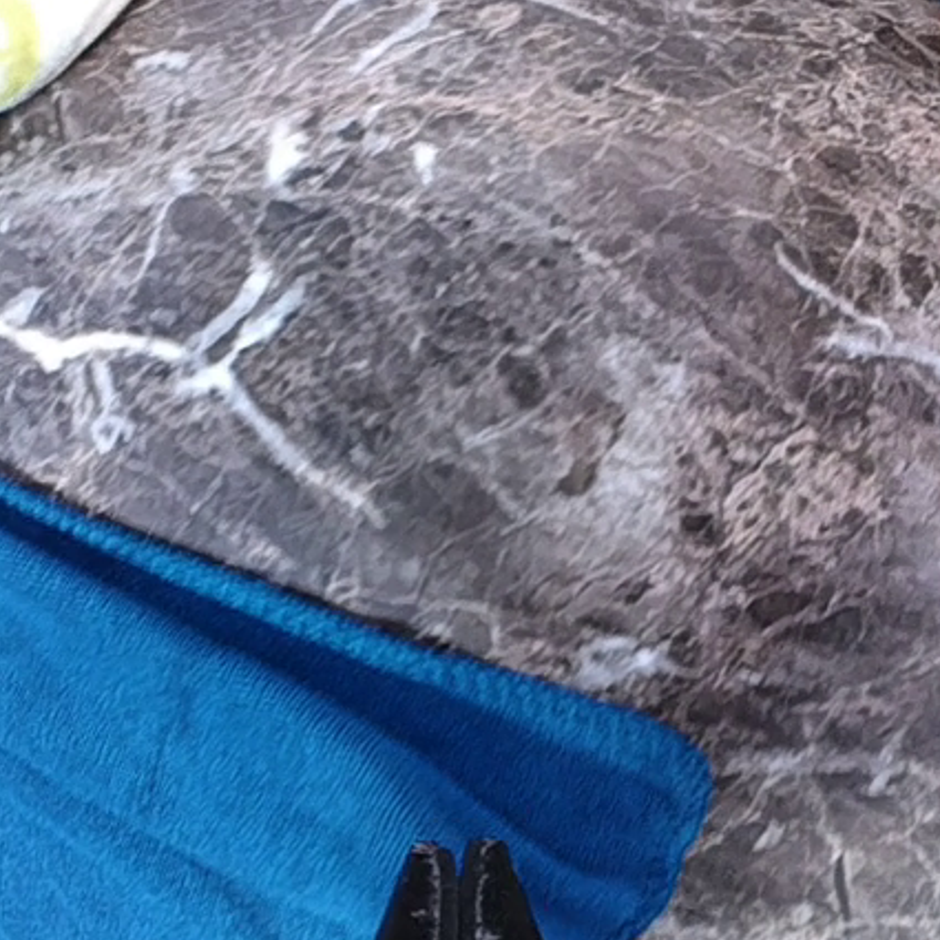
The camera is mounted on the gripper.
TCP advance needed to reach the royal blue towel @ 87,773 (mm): 40
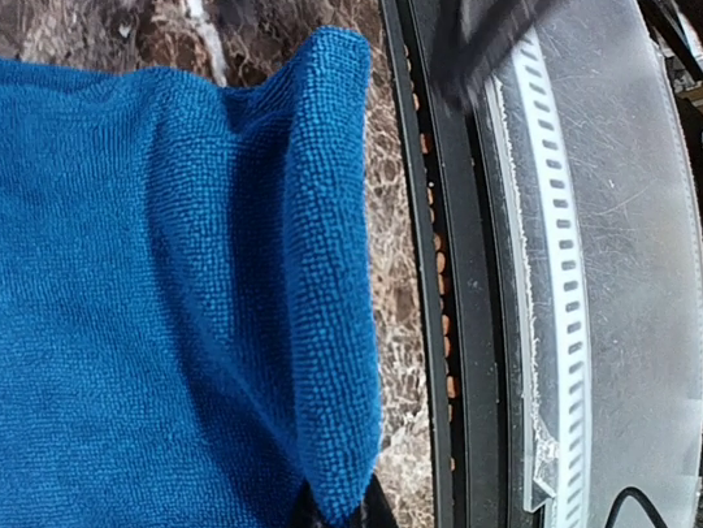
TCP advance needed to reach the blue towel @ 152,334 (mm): 17
